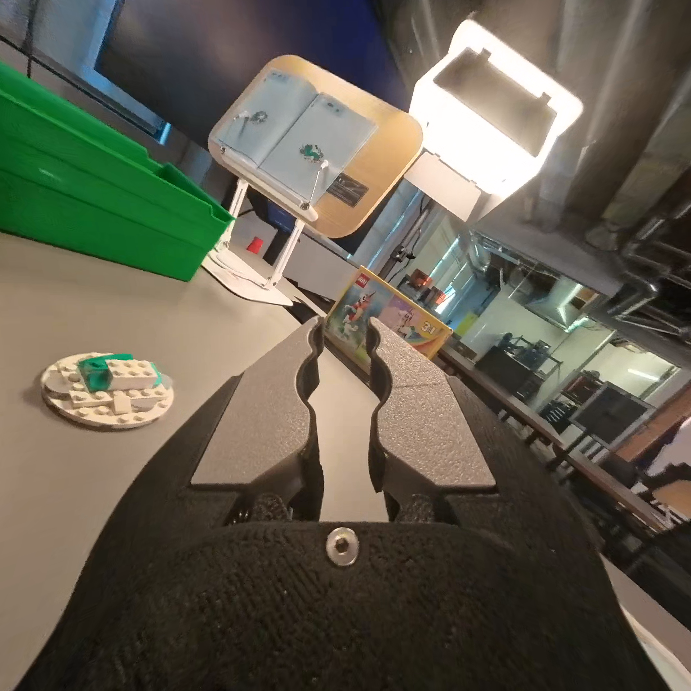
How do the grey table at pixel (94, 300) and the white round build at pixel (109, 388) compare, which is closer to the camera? the white round build
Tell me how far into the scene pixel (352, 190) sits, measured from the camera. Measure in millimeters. 457 mm
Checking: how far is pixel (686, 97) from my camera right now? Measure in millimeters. 1826 mm
